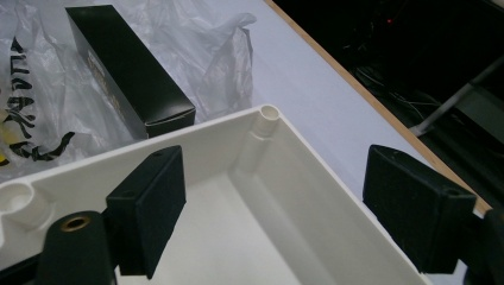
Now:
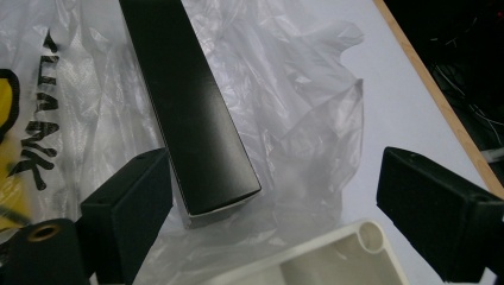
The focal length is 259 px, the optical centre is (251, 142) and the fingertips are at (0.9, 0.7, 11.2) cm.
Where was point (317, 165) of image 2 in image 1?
[229, 82]
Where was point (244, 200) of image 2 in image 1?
[184, 114]
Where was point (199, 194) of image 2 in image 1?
[150, 112]
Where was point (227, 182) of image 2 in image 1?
[169, 105]
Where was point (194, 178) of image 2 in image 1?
[145, 104]
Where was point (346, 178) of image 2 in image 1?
[245, 80]
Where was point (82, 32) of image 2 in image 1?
[43, 32]
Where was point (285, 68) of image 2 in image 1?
[205, 46]
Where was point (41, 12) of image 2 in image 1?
[3, 32]
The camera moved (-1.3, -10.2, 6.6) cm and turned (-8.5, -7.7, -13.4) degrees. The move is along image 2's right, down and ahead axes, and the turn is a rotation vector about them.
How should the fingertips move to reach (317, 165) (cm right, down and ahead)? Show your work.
Match in image 1: (229, 82)
Lens distortion: small
Without the rotation = (229, 82) rotated by (8.5, 7.7, 13.4) degrees = (283, 40)
Shift in y = 40 - 165 = -125 px
Pixels from centre = 40 - 142 = -102 px
Depth = (focal length * move down - pixels from centre * move ahead) / shift = (259 * (-10.2) - (-102) * 6.6) / (-125) = (-2641.8 - (-673.2)) / (-125) = -1968.6 / (-125) = 15.7 cm
Right of the camera = (x - centre x) * depth / focal length = (317 - 251) * 15.7 / 259 = 4.0 cm
Down from the camera = (y - centre y) * depth / focal length = (165 - 142) * 15.7 / 259 = 1.4 cm
From the fingertips = (right, down, depth) - fingertips = (4.0, 1.4, 15.7) - (0.9, 0.7, 11.2) = (3.1, 0.7, 4.5) cm
Between the fingers? no
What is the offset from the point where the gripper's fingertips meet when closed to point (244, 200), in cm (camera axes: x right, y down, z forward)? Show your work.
Match in image 1: (184, 114)
Lens distortion: small
Without the rotation = (184, 114) rotated by (8.5, 7.7, 13.4) degrees = (231, 65)
Shift in y = 65 - 200 = -135 px
Pixels from centre = 65 - 142 = -77 px
Depth = (focal length * move down - pixels from centre * move ahead) / shift = (259 * (-10.2) - (-77) * 6.6) / (-135) = (-2641.8 - (-508.2)) / (-135) = -2133.6 / (-135) = 15.8 cm
Right of the camera = (x - centre x) * depth / focal length = (244 - 251) * 15.8 / 259 = -0.4 cm
Down from the camera = (y - centre y) * depth / focal length = (200 - 142) * 15.8 / 259 = 3.5 cm
From the fingertips = (right, down, depth) - fingertips = (-0.4, 3.5, 15.8) - (0.9, 0.7, 11.2) = (-1.3, 2.8, 4.6) cm
Between the fingers? no
